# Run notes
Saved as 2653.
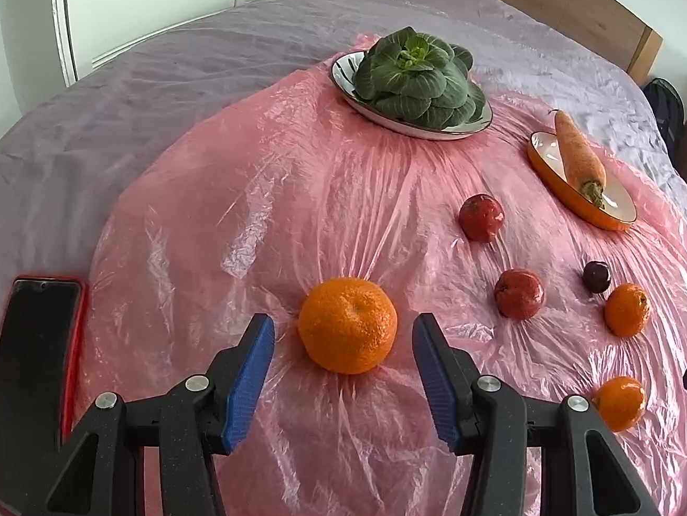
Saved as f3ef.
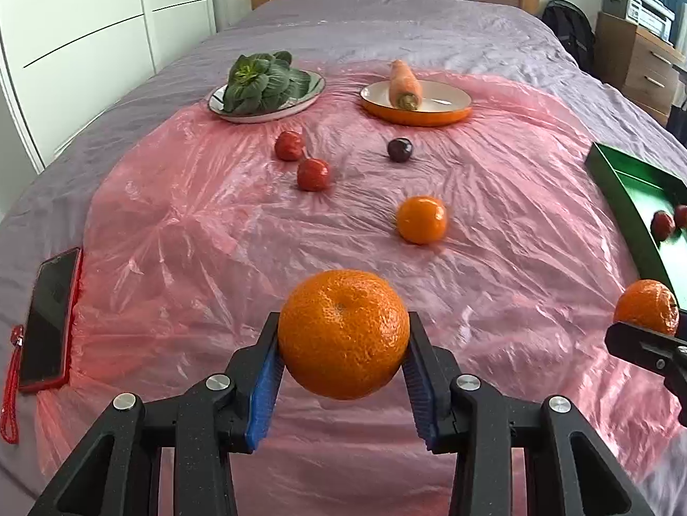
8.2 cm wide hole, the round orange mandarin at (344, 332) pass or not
yes

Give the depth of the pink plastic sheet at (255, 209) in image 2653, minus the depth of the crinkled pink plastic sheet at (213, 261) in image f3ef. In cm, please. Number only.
-7.2

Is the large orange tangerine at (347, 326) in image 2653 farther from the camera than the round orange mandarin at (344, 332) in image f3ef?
yes

